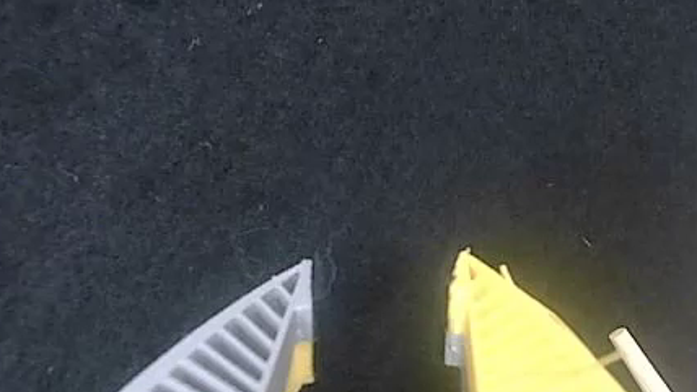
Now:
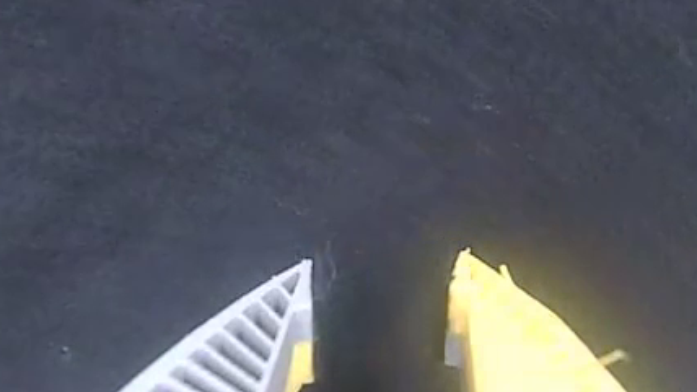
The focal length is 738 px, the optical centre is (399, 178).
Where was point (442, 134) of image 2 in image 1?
[224, 50]
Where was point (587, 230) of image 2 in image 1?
[421, 100]
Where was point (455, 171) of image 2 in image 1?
[251, 85]
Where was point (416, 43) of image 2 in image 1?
out of view
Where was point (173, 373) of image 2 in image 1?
on the gripper
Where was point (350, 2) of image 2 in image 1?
out of view
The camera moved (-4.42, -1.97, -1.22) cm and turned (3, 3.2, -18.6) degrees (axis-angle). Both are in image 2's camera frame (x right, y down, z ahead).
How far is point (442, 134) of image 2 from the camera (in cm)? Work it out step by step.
In image 1: (224, 50)
Lens distortion: small
Without the rotation = (224, 50) rotated by (-3, -3.2, 18.6) degrees = (227, 32)
Parallax in x = 227 − 442 = -215 px
Pixels from centre = 227 − 399 = -172 px
Depth = (focal length × move right − pixels from centre × move ahead) ÷ parallax = (738 × (-4.42) − (-172) × (-1.22)) ÷ (-215) = (-3261.96 − 209.84) ÷ (-215) = -3471.8 ÷ (-215) = 16.1 cm
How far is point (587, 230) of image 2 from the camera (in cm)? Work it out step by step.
In image 1: (421, 100)
Lens distortion: small
Without the rotation = (421, 100) rotated by (-3, -3.2, 18.6) degrees = (398, 143)
Parallax in x = 398 − 587 = -189 px
Pixels from centre = 398 − 399 = -1 px
Depth = (focal length × move right − pixels from centre × move ahead) ÷ parallax = (738 × (-4.42) − (-1) × (-1.22)) ÷ (-189) = (-3261.96 − 1.22) ÷ (-189) = -3263.18 ÷ (-189) = 17.3 cm
